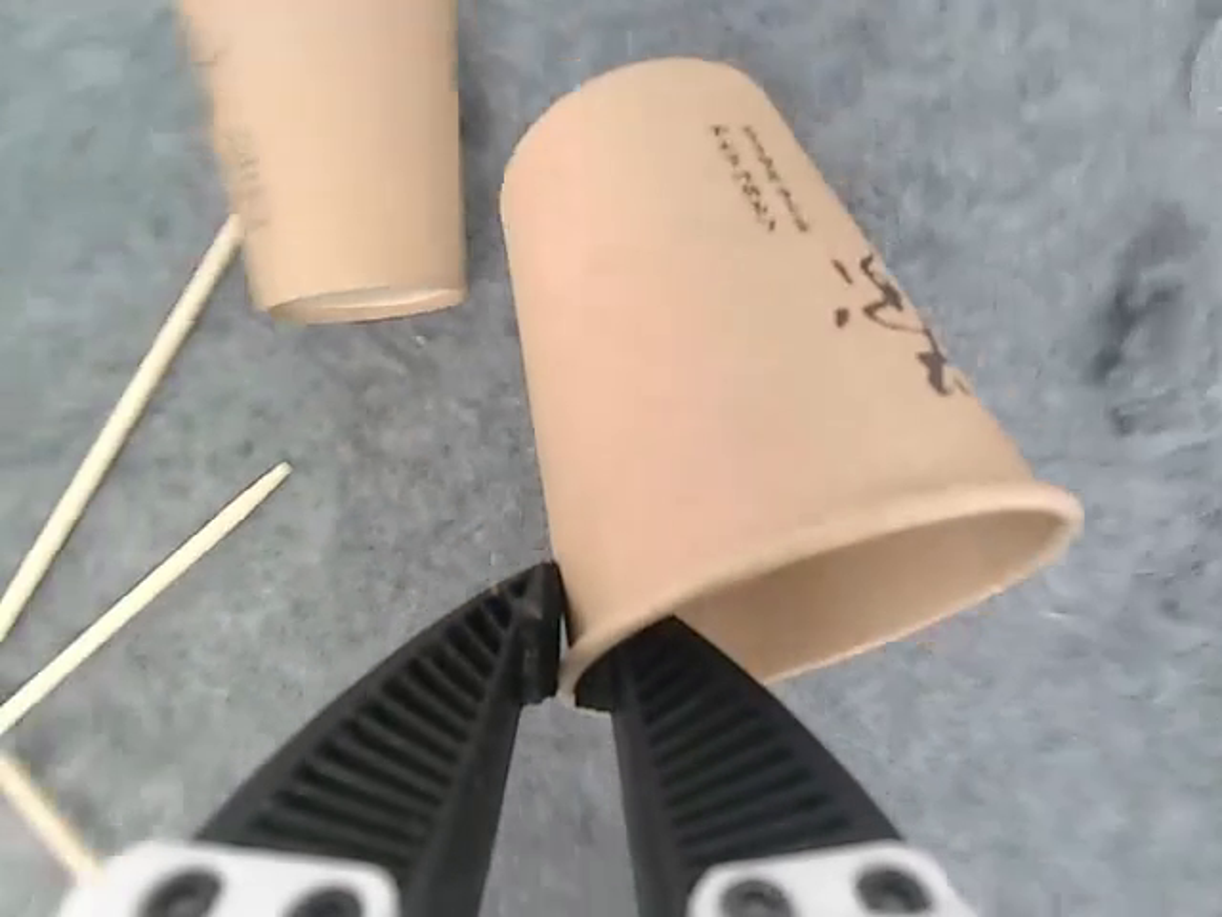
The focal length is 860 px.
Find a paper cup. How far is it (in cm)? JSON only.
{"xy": [333, 94], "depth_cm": 20.4}
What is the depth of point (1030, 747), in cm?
25.8
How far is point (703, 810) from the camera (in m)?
0.087
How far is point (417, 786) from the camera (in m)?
0.090
